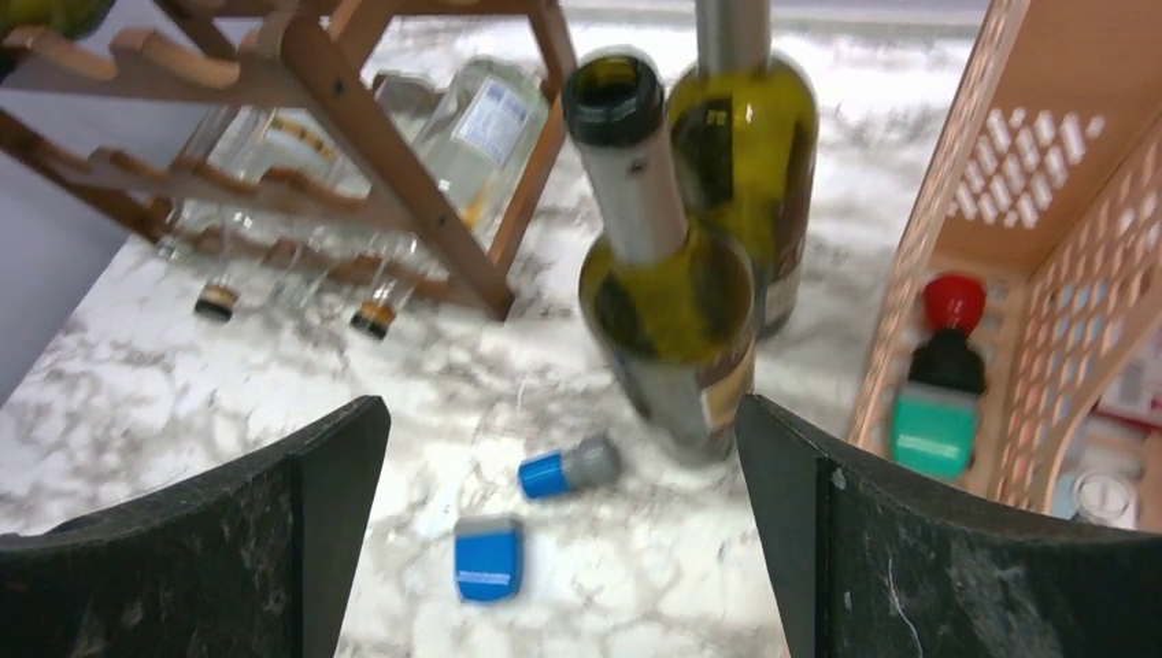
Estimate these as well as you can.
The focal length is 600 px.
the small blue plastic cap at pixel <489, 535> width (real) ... 45 millimeters
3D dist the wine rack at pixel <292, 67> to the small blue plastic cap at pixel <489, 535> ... 288 millimeters
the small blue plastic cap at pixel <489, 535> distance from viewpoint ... 388 millimeters
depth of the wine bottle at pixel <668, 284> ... 222 millimeters
